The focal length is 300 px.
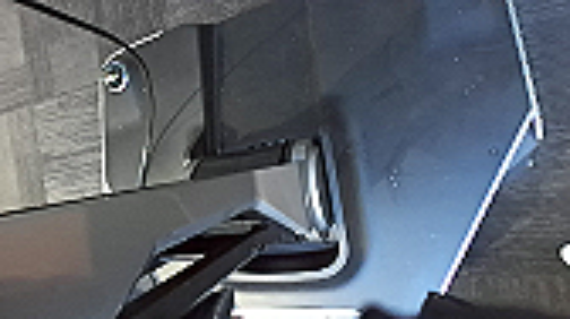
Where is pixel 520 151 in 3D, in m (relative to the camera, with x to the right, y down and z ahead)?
(0.275, -0.013, 0.332)

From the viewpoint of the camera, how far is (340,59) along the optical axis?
0.40m

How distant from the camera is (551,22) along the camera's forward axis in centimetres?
51.0

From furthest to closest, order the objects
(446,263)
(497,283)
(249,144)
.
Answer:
(497,283)
(249,144)
(446,263)

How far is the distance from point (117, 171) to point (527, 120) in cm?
61.0

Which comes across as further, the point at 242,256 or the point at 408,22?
the point at 408,22

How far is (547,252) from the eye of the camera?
539 millimetres

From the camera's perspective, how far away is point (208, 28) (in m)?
0.52

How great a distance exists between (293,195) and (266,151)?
0.08 m

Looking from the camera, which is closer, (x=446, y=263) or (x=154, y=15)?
(x=446, y=263)

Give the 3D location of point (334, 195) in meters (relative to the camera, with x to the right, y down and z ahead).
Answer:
(0.070, 0.040, 0.361)

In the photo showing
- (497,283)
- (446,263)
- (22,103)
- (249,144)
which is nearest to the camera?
(446,263)

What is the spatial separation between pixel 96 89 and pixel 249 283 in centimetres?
83.5

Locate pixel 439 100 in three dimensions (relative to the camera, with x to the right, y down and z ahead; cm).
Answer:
(19.6, -7.5, 35.6)

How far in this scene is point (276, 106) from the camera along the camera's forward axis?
1.511 ft

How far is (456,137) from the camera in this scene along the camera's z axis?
0.35 m

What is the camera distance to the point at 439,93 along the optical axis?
0.36 m

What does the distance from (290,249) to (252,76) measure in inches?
11.08

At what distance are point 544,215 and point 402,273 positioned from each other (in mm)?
385

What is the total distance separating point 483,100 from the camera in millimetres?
340

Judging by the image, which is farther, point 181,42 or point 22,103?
point 22,103

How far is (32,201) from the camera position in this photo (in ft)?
3.58

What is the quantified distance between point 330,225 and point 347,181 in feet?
0.21
